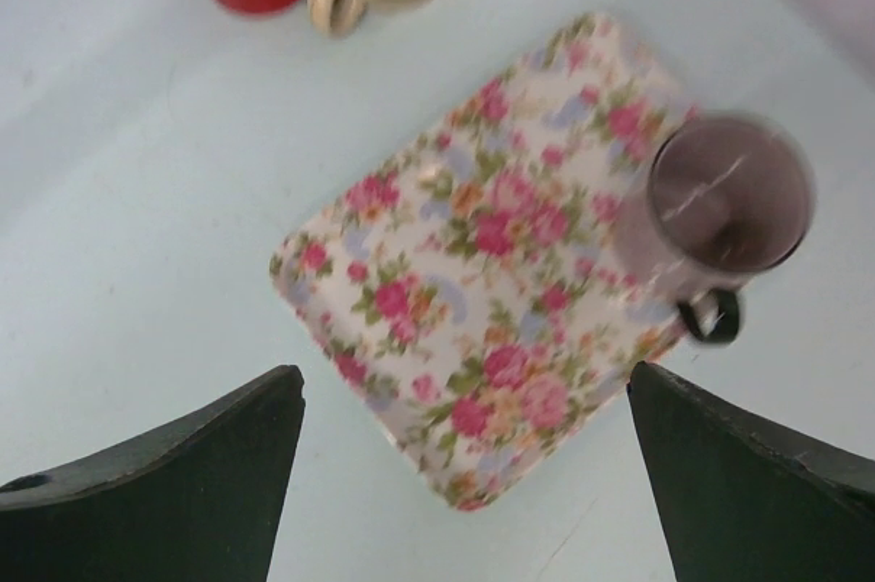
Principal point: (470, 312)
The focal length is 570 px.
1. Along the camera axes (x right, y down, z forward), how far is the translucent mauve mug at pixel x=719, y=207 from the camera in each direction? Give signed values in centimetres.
(16.5, -6.9, 37.3)
